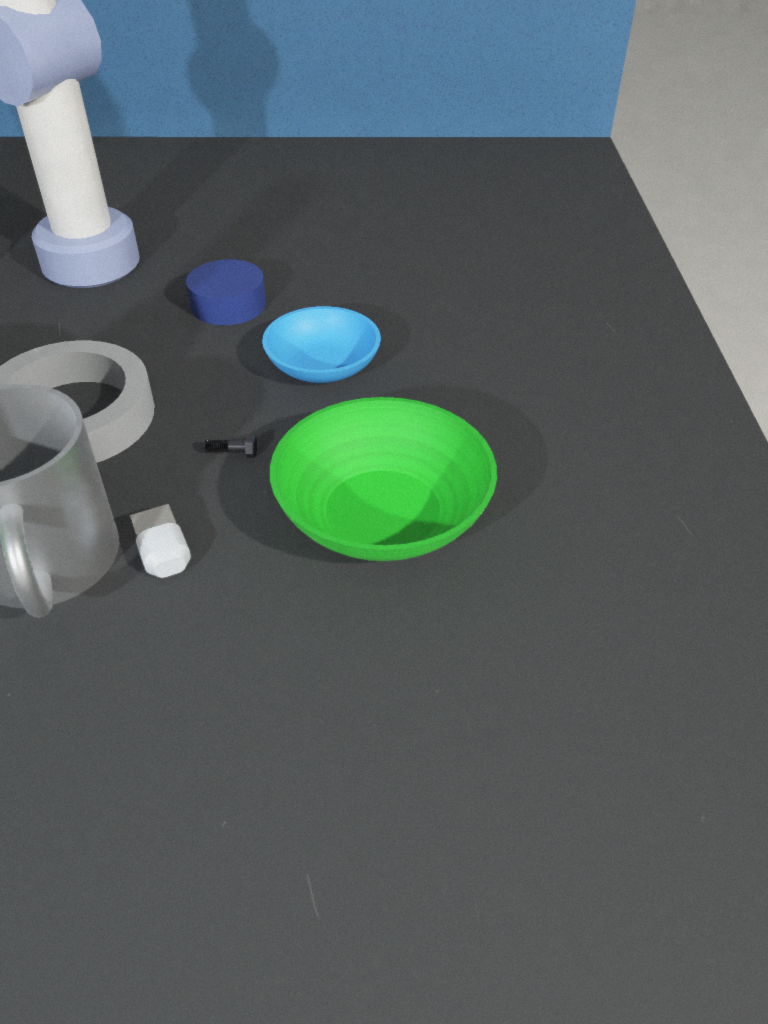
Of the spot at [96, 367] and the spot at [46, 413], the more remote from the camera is the spot at [96, 367].
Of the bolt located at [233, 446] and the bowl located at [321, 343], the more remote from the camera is the bowl.
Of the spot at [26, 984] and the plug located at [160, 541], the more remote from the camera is the plug located at [160, 541].
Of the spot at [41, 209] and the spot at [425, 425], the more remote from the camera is the spot at [41, 209].
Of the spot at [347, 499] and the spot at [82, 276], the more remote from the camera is the spot at [82, 276].
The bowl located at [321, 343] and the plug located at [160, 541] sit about 0.219 m from each other.
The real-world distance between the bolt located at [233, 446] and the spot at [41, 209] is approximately 0.395 m.
